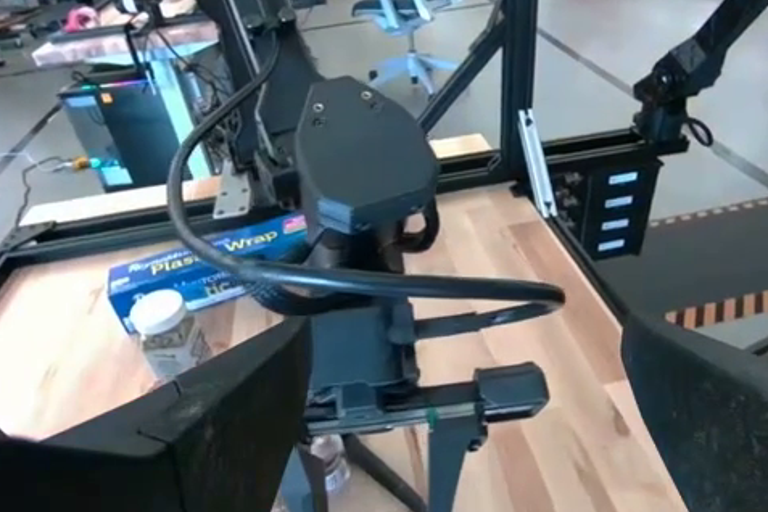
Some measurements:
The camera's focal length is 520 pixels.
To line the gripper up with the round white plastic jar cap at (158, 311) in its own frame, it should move 23.3 centimeters to the left and 15.0 centimeters down.
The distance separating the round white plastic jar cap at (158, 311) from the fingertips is 41.4 centimeters.
